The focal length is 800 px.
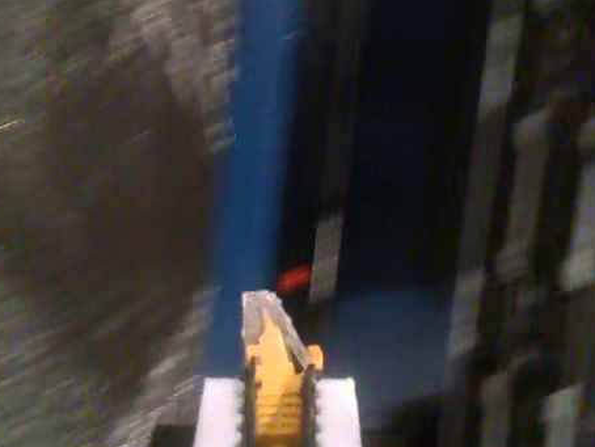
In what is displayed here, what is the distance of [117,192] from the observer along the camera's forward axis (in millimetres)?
336

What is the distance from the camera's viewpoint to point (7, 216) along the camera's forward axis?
303 millimetres

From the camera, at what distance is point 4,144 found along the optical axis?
0.975 ft

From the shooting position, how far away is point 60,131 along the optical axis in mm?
313

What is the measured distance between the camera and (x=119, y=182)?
33.7 centimetres

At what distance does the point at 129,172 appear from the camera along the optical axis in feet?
1.113

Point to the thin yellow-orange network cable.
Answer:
(273, 437)

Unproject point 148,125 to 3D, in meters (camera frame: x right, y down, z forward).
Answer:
(-0.064, -0.042, 0.342)

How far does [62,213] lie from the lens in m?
0.319

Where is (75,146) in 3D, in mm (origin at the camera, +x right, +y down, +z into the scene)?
(-89, -31, 319)

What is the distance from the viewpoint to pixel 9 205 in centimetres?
30.2
